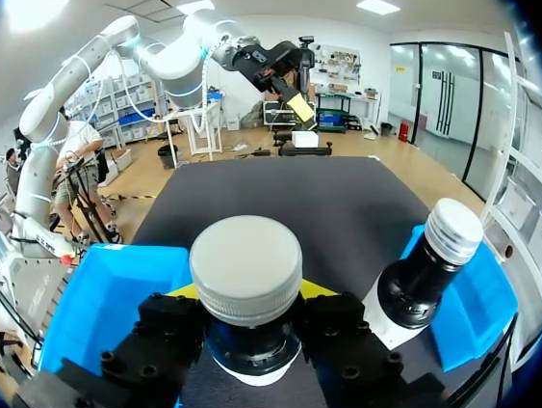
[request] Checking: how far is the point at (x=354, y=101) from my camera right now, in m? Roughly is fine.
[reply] 3.76 m
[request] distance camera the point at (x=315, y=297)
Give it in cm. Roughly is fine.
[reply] 9 cm
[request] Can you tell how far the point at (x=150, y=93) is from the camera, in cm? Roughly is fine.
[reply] 306 cm
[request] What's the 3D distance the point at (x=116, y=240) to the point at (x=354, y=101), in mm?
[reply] 4671 mm
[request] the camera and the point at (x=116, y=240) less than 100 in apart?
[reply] yes
